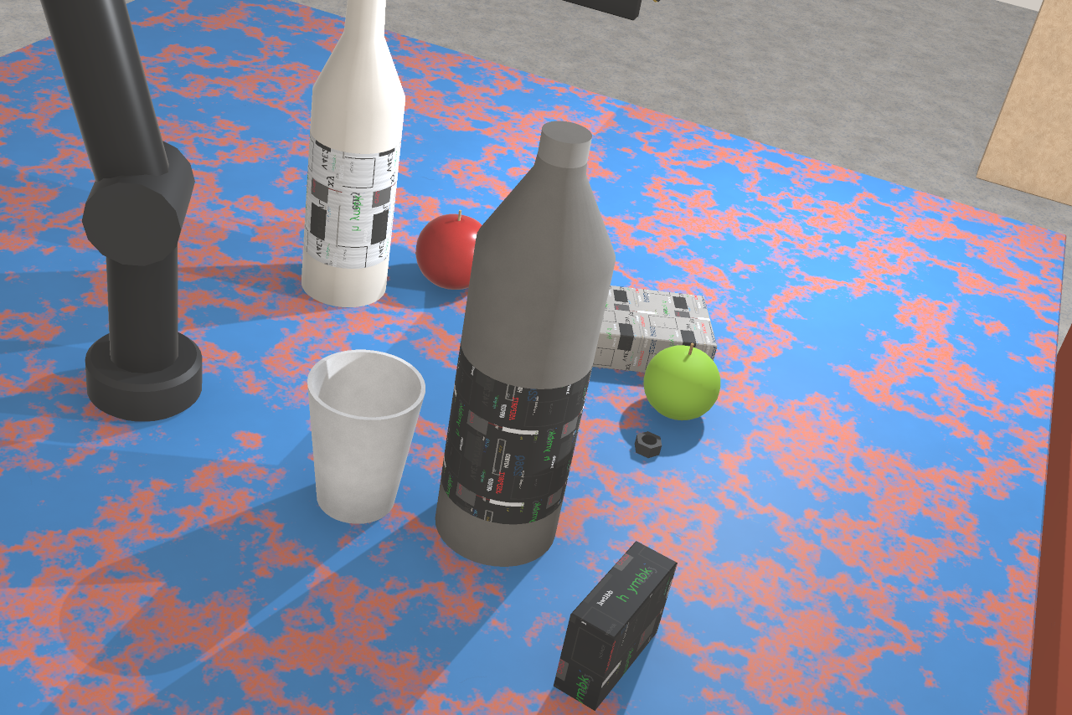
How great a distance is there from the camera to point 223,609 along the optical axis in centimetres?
81.8

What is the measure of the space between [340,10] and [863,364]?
293.3cm

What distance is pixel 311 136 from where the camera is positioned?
3.471 ft

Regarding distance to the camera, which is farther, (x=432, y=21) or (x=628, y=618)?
(x=432, y=21)

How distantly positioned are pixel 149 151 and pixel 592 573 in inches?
16.50

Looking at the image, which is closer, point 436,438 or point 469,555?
point 469,555

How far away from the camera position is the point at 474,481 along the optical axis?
853mm

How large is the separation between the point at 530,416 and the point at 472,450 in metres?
0.052

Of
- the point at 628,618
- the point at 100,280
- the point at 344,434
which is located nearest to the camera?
the point at 628,618

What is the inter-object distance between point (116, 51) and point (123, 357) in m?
0.237

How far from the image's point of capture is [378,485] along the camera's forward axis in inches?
34.71

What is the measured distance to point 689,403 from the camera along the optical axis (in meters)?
1.030

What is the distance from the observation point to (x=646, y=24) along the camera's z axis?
4087 millimetres

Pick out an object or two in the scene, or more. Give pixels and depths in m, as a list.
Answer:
- bottle (525, 357): 0.789 m
- cup (359, 444): 0.849 m

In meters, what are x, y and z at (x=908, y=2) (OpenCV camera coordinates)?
(1.377, -1.312, 4.720)

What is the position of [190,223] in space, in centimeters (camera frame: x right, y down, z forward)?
(-32.5, -12.6, 120.0)

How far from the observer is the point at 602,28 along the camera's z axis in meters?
3.993

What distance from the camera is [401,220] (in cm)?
126.7
